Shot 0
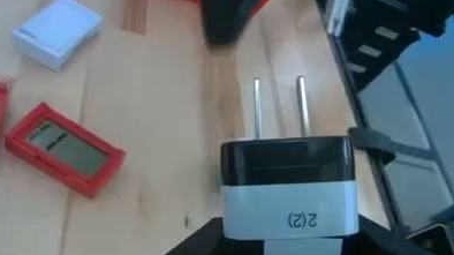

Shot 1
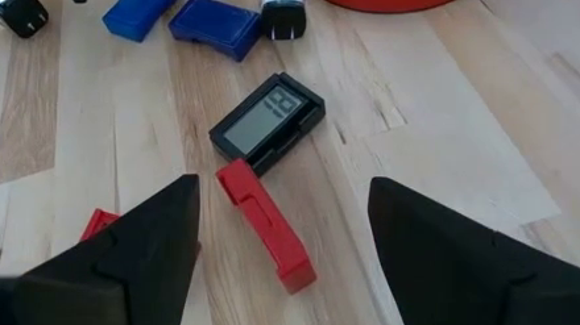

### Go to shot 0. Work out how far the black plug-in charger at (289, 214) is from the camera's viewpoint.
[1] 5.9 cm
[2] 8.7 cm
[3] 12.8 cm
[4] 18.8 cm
[2] 8.7 cm

